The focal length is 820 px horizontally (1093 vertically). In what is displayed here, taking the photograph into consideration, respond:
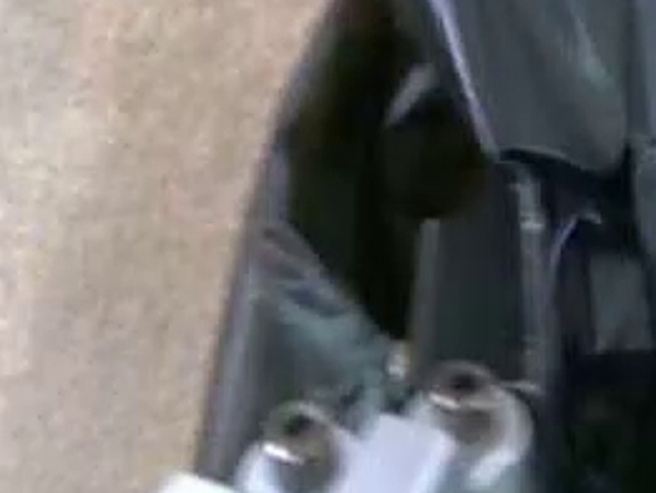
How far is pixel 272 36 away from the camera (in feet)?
1.713

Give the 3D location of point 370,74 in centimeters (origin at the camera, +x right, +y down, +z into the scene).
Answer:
(1.0, -2.7, 17.3)

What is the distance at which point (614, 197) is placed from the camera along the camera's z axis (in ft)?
0.415

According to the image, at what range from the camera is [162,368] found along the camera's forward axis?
47.0 cm

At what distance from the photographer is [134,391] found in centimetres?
46.9

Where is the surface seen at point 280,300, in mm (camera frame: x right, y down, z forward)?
(-8, 7, 155)

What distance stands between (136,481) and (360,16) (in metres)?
0.321

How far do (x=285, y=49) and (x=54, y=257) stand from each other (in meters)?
0.161

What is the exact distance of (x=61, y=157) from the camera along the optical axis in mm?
532

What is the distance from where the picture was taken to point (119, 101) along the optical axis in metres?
0.534

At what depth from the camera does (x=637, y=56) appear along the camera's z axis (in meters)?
0.138

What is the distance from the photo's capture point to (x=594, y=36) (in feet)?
0.459

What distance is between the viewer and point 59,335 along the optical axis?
1.615 ft

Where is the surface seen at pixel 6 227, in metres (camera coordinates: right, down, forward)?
(-0.183, -0.010, 0.525)
